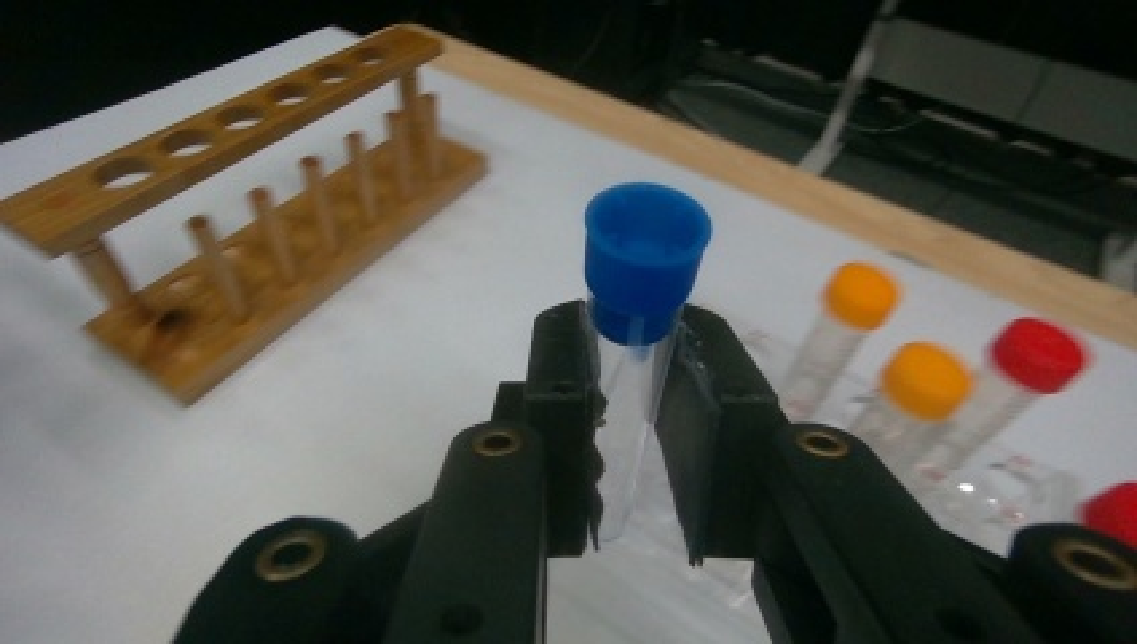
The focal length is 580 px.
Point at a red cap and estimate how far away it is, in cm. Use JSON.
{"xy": [1039, 355], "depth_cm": 15.8}
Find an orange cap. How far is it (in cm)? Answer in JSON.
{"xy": [862, 291], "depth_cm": 17.8}
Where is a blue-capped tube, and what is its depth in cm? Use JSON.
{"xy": [644, 221], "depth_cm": 7.5}
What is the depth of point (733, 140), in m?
1.687
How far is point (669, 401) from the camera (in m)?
0.092
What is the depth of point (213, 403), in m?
0.269
